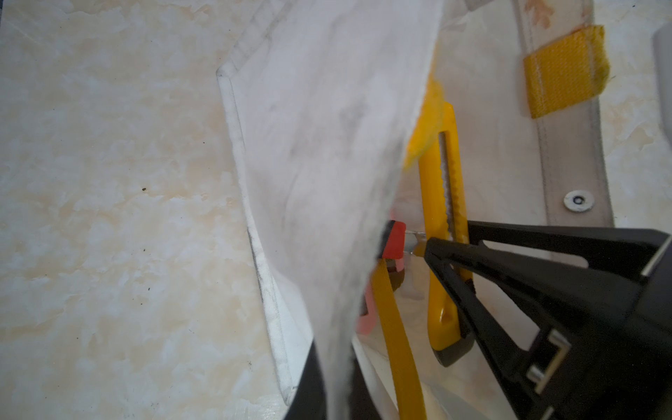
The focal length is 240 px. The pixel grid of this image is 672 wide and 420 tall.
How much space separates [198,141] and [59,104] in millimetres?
157

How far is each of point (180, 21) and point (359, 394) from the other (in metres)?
0.40

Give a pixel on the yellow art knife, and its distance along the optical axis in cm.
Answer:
(441, 218), 13.7 cm

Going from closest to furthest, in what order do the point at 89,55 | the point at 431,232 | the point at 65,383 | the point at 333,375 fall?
1. the point at 333,375
2. the point at 431,232
3. the point at 65,383
4. the point at 89,55

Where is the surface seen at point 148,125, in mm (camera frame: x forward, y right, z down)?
(271, -212, -86)

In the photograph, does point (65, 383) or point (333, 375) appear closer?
point (333, 375)

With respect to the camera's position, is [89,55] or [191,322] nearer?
[191,322]

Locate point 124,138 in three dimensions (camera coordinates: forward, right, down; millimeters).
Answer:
(266, -236, -70)

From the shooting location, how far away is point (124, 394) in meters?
0.23

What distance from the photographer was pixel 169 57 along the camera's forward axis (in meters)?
0.28

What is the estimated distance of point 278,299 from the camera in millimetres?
256

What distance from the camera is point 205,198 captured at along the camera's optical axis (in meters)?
0.27

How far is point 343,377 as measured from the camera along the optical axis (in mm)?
67

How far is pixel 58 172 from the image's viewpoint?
0.837 ft

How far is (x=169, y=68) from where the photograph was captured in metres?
0.28

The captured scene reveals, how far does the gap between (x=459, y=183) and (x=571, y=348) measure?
0.09 m

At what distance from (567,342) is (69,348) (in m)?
0.38

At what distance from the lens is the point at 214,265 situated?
0.840ft
